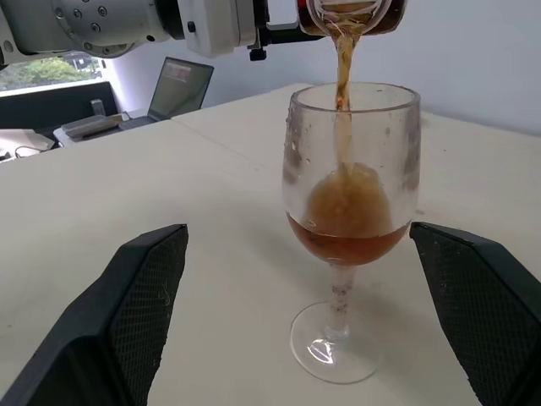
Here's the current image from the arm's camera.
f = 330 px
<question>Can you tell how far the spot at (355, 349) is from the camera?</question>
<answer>24 cm</answer>
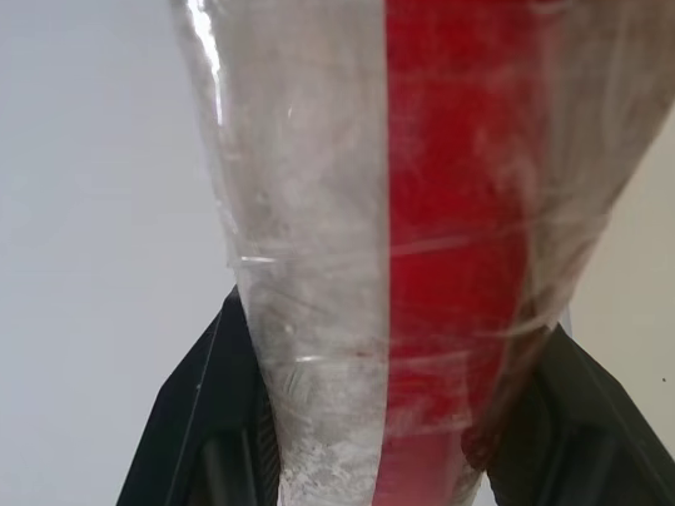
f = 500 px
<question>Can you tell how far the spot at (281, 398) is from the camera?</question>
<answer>7 cm</answer>
